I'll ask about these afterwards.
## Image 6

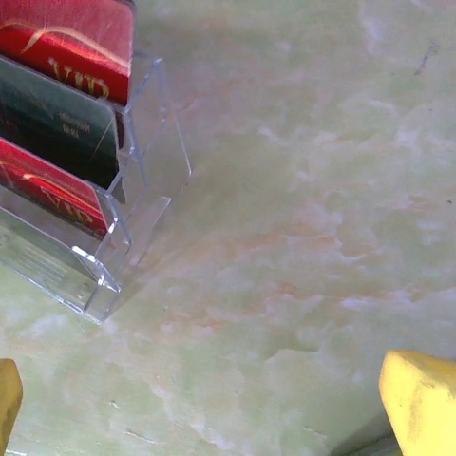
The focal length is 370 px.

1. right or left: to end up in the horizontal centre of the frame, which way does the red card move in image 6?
Right
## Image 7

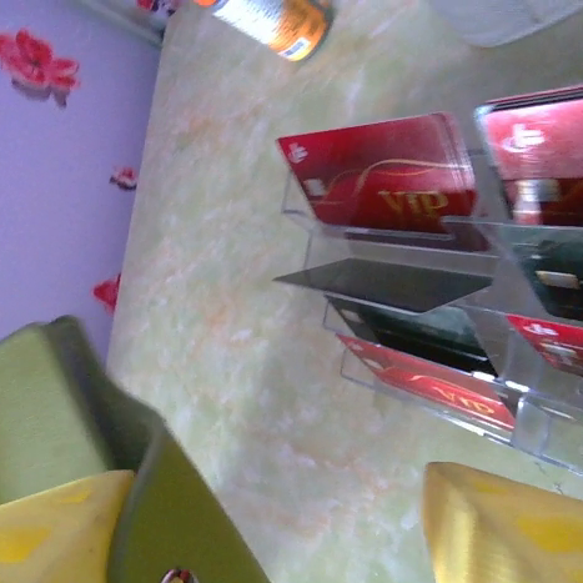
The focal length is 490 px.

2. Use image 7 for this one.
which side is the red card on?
Right
